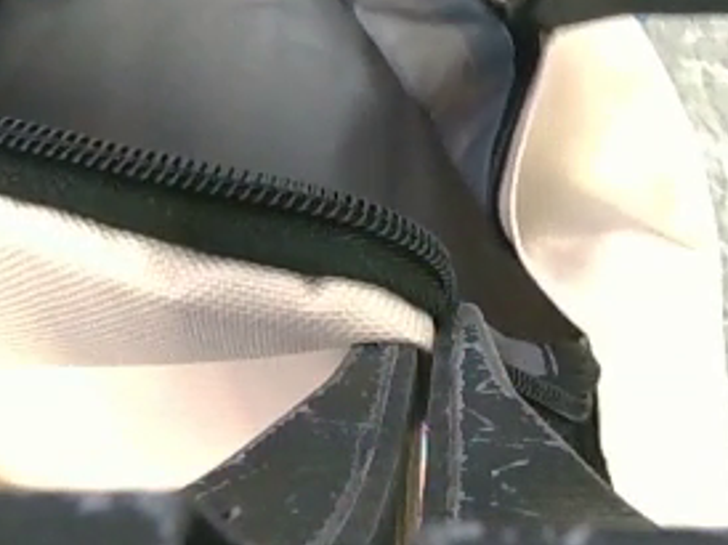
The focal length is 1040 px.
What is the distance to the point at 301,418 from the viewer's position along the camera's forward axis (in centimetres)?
10.0

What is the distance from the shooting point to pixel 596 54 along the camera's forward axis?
30.8cm

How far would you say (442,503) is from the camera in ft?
0.26

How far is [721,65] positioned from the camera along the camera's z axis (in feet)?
1.55

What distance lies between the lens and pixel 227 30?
0.36 metres

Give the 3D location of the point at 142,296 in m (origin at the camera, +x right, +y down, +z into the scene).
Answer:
(-0.029, 0.003, 0.144)

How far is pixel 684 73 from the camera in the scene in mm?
469

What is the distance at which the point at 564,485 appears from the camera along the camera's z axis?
8.2cm

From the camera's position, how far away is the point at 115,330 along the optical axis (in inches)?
6.05

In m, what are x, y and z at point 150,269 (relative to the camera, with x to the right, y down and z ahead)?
(-0.027, -0.001, 0.140)

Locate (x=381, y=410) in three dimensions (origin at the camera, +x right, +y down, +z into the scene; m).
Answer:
(0.002, 0.013, 0.102)

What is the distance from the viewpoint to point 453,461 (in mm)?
89
